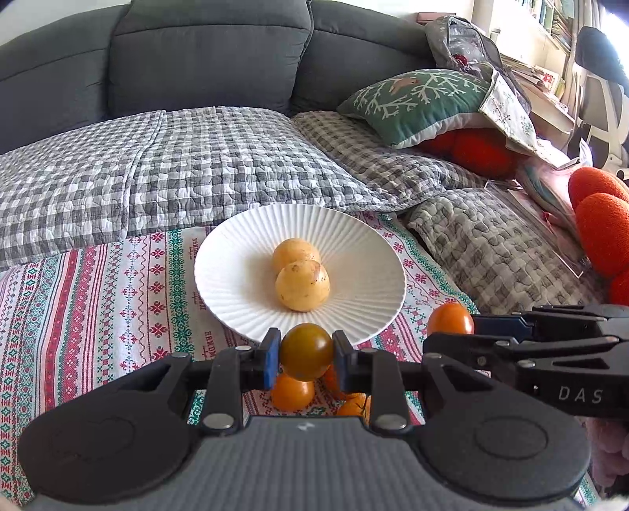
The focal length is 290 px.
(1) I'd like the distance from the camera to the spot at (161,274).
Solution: Around 30.5 centimetres.
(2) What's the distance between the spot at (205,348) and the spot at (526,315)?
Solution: Around 25.8 centimetres.
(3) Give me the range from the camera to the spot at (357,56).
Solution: Around 72.9 centimetres.
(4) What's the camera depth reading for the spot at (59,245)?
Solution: Around 28.9 centimetres.
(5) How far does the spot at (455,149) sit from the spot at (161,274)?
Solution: Around 59.5 centimetres.
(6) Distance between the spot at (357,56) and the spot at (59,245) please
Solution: Around 91.6 centimetres.
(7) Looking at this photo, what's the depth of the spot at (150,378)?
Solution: Around 8.0 centimetres.
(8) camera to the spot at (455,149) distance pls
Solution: Around 53.0 centimetres.
